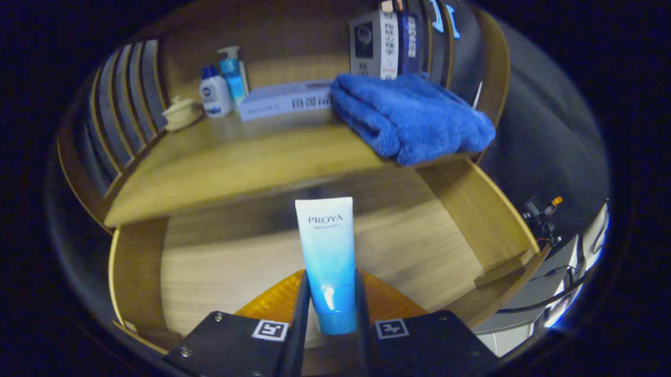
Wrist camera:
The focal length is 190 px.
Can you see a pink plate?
no

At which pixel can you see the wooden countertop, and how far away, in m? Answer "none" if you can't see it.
(219, 165), 0.183 m

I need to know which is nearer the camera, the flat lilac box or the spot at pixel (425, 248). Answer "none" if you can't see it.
the spot at pixel (425, 248)

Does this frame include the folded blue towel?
yes

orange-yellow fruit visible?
no

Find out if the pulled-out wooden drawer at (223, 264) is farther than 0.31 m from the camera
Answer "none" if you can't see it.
no

